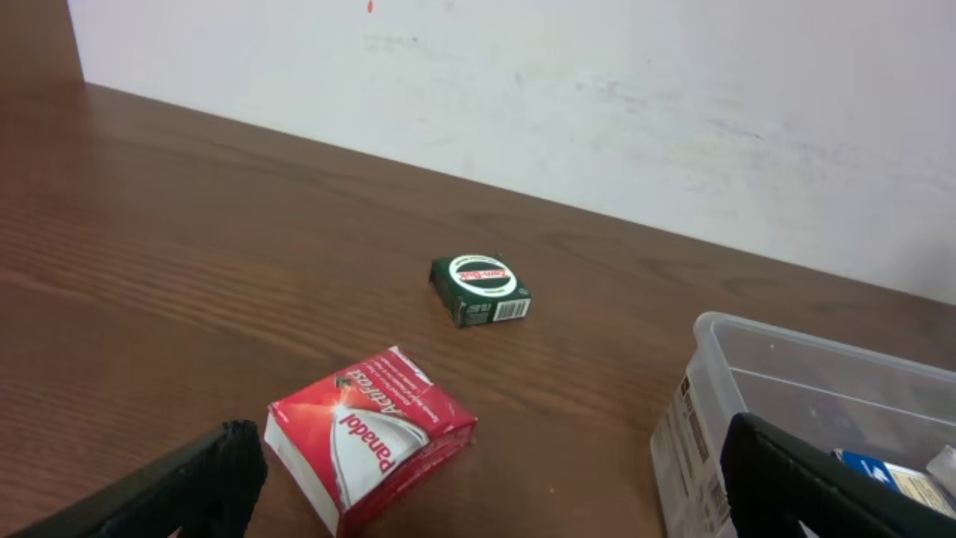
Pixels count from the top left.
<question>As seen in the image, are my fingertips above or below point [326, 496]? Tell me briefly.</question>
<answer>In the image, the fingertips are above point [326, 496].</answer>
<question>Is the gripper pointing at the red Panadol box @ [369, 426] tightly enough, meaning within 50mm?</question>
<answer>no</answer>
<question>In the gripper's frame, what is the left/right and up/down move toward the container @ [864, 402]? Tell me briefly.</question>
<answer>Go 236mm right and 131mm down.</answer>
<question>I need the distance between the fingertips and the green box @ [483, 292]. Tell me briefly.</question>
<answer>I'd put it at 280mm.</answer>
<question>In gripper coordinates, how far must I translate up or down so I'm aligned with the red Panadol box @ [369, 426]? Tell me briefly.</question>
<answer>Shift 104mm down.</answer>
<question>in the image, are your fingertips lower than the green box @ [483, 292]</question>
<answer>Yes.</answer>
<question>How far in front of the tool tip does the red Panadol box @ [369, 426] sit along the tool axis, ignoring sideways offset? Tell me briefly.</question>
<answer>Approx. 111mm.</answer>
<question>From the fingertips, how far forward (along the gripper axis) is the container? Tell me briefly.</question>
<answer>The container is 159mm ahead.</answer>
